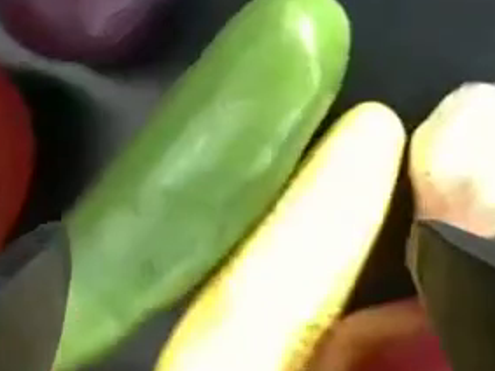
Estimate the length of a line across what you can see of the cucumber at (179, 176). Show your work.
Actual size ≈ 4.5 cm
Opposite edges: (133, 139), (245, 231)
Size in pixels = sqrt((245 - 133)^2 + (231 - 139)^2) = 145 px
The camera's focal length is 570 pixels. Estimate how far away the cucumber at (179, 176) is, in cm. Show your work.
Distance from the camera = focal length * actual size / size in pixels = 570 * 4.5 / 145 = 17.7 cm
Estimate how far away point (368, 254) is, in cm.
17.8
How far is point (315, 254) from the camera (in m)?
0.171
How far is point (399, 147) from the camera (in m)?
0.177
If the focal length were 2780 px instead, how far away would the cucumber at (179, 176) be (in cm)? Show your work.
Distance from the camera = focal length * actual size / size in pixels = 2780 * 4.5 / 145 = 86.3 cm
